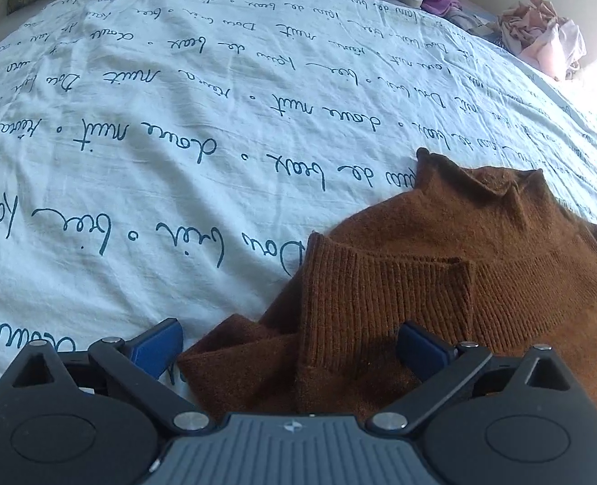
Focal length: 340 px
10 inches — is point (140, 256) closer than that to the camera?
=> Yes
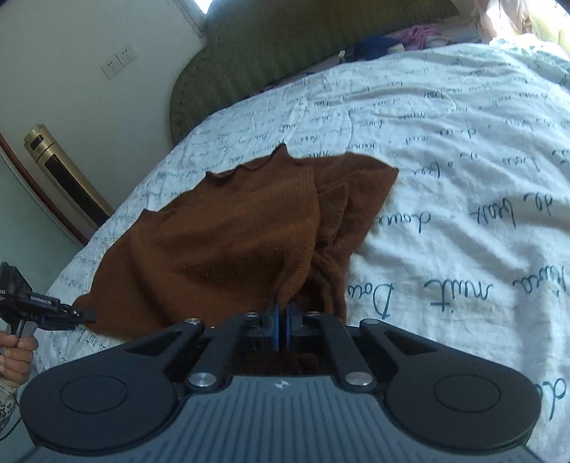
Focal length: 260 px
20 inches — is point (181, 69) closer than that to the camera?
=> No
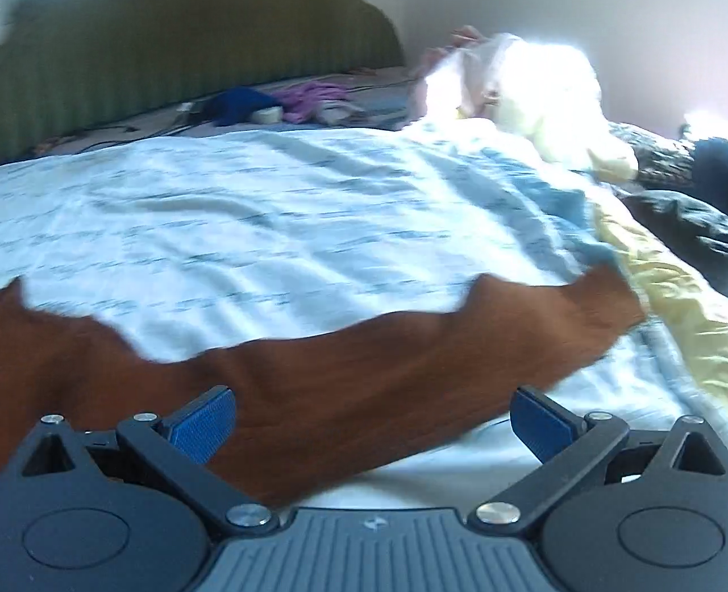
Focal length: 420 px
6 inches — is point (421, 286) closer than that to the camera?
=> No
